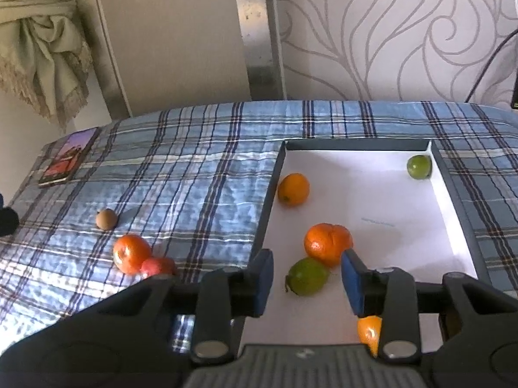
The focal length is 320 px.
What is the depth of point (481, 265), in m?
0.208
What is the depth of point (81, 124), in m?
0.613
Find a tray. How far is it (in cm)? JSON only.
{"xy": [408, 223], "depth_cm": 29.9}
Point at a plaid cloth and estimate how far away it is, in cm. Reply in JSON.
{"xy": [186, 176], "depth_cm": 39.0}
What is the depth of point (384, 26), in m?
0.534
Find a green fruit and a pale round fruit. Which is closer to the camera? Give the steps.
Green fruit: pixel (307, 276), depth ≈ 23.5 cm
Pale round fruit: pixel (107, 219), depth ≈ 31.5 cm
Comparison: 23.5 < 31.5
Closer to the camera: green fruit
